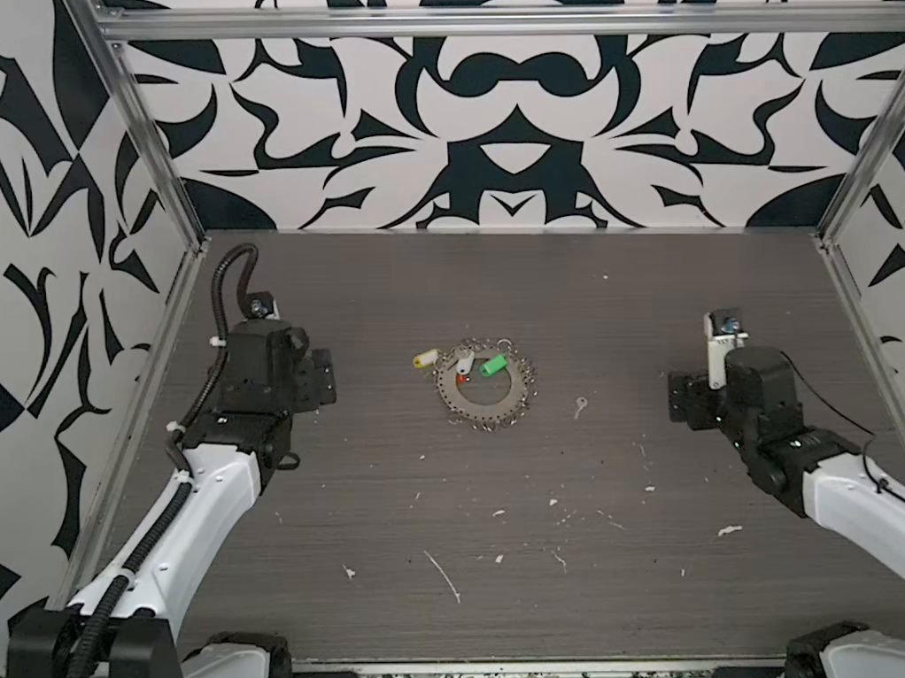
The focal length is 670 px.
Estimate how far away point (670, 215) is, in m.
1.250
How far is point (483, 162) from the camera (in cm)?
115.7
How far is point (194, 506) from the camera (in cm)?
51.6
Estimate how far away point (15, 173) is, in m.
0.809
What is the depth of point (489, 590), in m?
0.839
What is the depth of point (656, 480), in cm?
93.7
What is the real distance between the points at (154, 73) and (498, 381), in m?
0.704
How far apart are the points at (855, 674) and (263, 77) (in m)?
1.054
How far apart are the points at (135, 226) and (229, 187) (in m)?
0.177
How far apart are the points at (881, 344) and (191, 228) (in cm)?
122.9
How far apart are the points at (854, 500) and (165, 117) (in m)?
1.072
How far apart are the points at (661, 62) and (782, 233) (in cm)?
44.0
